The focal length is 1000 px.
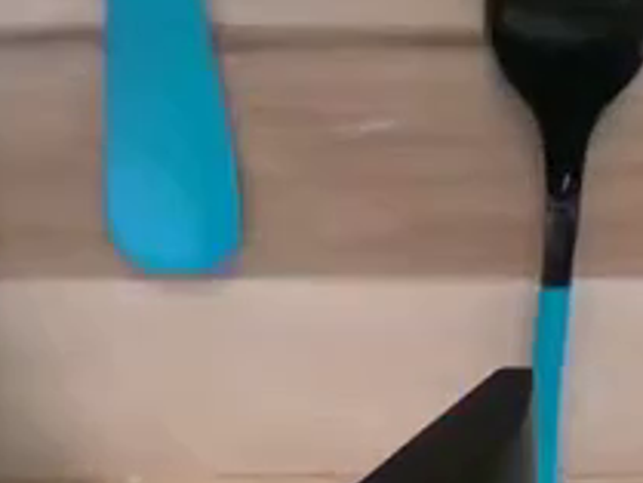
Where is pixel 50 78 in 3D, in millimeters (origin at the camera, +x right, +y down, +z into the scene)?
(-38, -24, 158)

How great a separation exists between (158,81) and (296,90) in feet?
0.065

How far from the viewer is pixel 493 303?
0.176m

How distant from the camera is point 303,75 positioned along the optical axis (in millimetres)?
156

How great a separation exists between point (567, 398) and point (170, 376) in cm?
7.3

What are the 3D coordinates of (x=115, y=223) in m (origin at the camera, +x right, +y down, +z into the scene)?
(-0.030, -0.003, 0.165)

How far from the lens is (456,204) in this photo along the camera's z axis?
0.545 feet

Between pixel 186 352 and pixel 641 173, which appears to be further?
pixel 186 352

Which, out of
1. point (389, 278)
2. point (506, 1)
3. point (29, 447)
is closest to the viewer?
point (506, 1)

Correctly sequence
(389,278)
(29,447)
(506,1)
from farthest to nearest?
(29,447), (389,278), (506,1)

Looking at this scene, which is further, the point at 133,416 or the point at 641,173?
the point at 133,416

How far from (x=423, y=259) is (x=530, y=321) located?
0.024m

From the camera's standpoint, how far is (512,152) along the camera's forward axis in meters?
0.159

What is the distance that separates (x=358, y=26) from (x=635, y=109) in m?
0.045

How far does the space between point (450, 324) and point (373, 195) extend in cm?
3.0

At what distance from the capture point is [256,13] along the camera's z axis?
0.151m

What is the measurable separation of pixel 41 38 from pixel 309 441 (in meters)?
0.088

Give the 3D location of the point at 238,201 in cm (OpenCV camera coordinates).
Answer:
(-1.2, -0.6, 16.4)

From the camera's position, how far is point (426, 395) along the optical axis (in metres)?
0.189

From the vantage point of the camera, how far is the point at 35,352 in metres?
0.186

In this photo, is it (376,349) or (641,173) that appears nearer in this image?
(641,173)

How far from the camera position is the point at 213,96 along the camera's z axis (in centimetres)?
15.5

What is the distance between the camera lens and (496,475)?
0.077 meters
